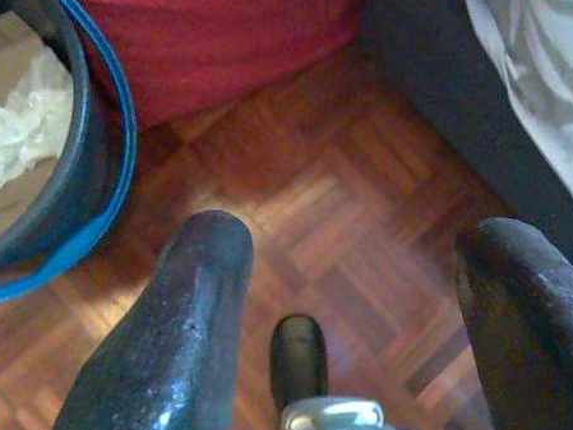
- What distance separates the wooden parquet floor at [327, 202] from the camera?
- 27.5 in
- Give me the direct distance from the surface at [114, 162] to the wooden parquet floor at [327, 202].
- 11.0 in
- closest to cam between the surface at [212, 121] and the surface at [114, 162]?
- The surface at [114, 162]
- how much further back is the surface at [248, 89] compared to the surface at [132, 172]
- 7.1 in
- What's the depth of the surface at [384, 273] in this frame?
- 27.0 in
